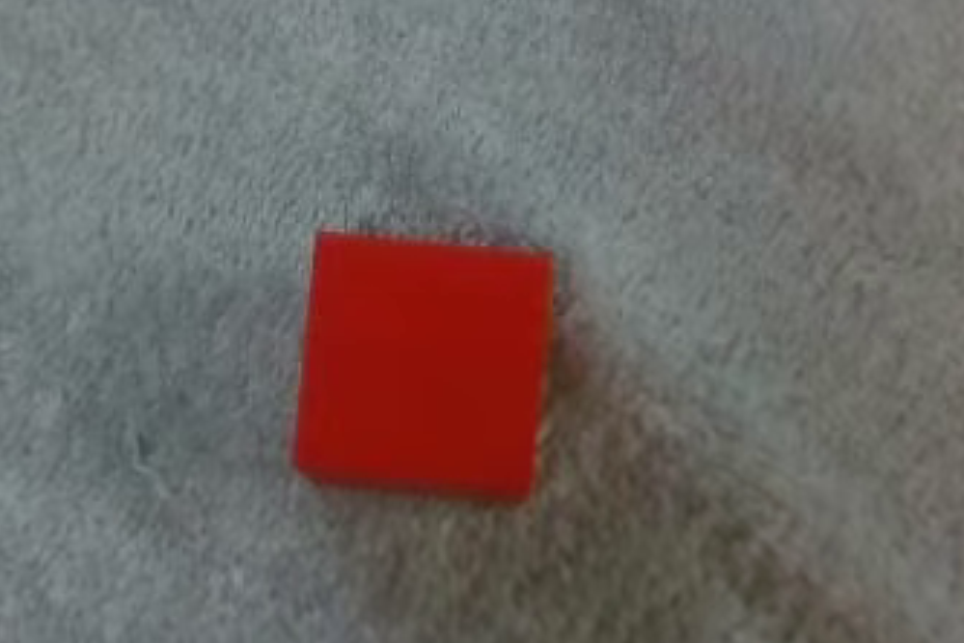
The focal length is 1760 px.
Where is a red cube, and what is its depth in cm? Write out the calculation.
Pixel: (426, 334)
Opposite edges: (411, 488), (436, 246)
Span in the image = sqrt((436 - 411)^2 + (488 - 246)^2) = 243 px
Physical span ≈ 4.0 cm
Depth = focal length * physical span / span in the image = 1760 * 4.0 / 243 = 29.0 cm
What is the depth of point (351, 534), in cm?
31.8
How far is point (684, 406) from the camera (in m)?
0.322
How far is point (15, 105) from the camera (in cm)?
32.7
